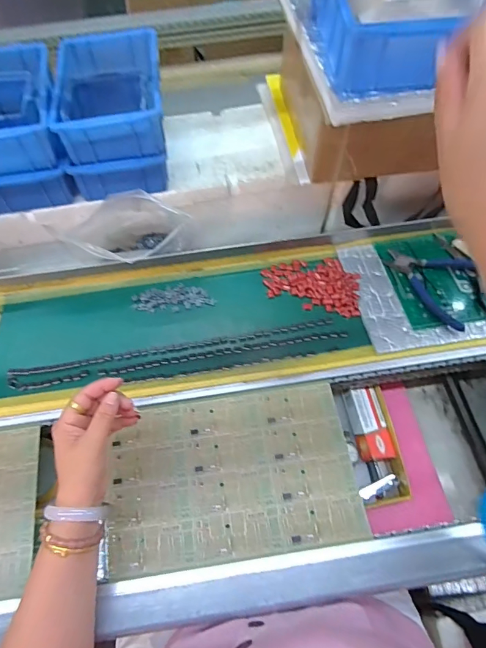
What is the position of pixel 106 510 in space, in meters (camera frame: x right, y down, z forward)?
(-0.135, 0.185, 0.375)

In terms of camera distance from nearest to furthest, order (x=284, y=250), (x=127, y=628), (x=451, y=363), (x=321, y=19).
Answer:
(x=127, y=628), (x=321, y=19), (x=451, y=363), (x=284, y=250)

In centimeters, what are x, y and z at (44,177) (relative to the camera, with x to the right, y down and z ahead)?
(-25.5, -18.7, 50.7)

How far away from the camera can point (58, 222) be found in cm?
57.3

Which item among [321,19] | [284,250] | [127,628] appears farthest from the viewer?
[284,250]

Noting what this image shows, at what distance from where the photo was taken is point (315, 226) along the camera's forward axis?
0.69 m

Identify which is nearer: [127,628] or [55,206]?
[127,628]

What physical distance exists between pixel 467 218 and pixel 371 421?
38.4 cm

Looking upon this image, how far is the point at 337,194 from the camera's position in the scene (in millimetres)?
654

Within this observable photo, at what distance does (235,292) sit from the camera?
575 mm

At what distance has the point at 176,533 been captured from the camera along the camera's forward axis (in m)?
0.43

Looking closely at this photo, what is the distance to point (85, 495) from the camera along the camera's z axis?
0.35 meters

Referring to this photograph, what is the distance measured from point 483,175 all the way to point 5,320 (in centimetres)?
57.1

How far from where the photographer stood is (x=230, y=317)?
55.1 cm

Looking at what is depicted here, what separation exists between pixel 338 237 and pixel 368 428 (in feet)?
0.94

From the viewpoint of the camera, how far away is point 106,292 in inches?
22.55

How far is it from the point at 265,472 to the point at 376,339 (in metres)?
0.23

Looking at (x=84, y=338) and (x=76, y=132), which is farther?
(x=84, y=338)

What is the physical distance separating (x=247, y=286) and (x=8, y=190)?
0.34m

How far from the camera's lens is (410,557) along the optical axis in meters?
0.41

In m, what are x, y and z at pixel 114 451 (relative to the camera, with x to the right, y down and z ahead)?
(-0.157, 0.156, 0.466)

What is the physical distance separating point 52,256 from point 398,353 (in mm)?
535

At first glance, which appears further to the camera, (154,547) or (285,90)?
(285,90)
